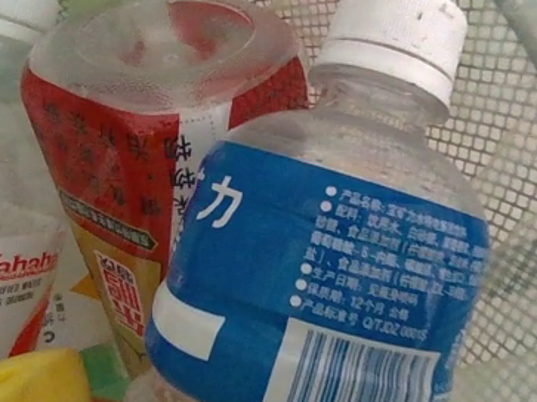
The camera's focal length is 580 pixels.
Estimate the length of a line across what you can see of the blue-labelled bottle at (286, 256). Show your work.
Real size ≈ 5.7 cm
Endpoints: (183, 226), (470, 309)
Size in the image = sqrt((470 - 183)^2 + (309 - 226)^2) = 299 px
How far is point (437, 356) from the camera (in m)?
0.103
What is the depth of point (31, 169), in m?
0.165
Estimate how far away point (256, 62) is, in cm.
14.4
